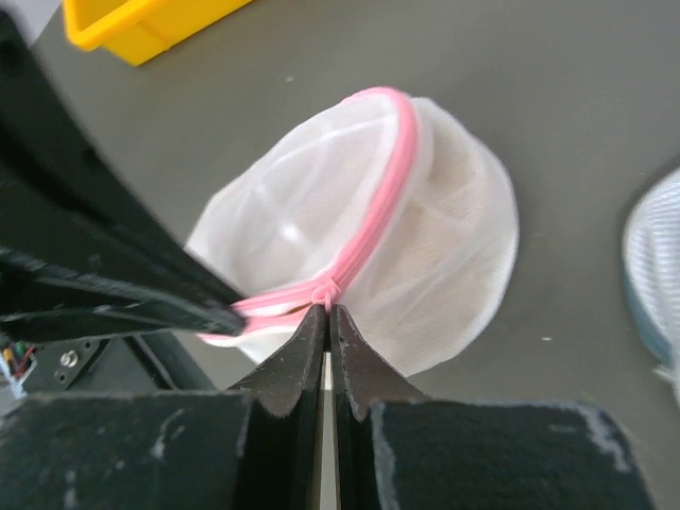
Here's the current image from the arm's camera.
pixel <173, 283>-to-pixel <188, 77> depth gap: 24.6 centimeters.
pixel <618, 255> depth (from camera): 25.0 centimeters.
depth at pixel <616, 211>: 25.3 centimeters.
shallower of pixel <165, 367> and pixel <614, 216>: Pixel <614, 216>.
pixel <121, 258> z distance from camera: 12.3 centimeters.
